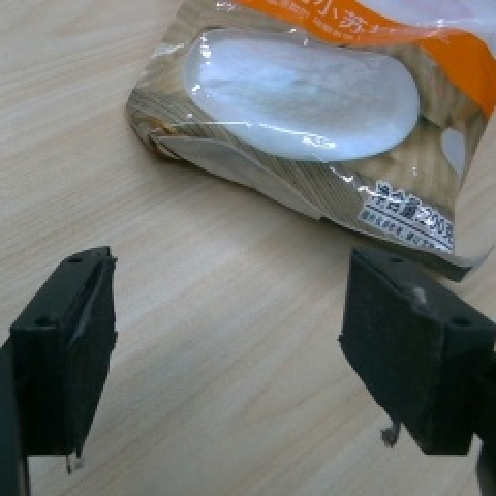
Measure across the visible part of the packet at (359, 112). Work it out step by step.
Physical size: about 13.9 cm
Edge pixels: (144, 69), (480, 137)
Size in the image = sqrt((480 - 144)^2 + (137 - 69)^2) = 343 px
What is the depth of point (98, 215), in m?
0.156
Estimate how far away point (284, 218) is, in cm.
16.6
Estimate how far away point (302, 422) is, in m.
0.128
